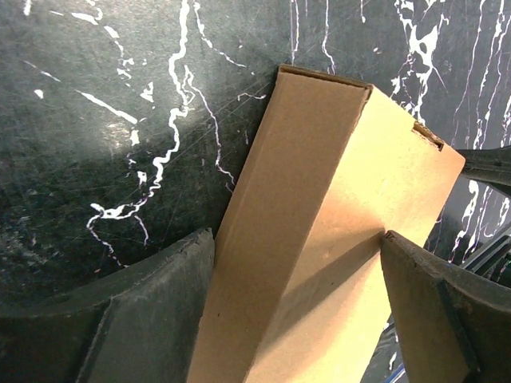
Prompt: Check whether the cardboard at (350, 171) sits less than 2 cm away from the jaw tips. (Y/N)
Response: N.

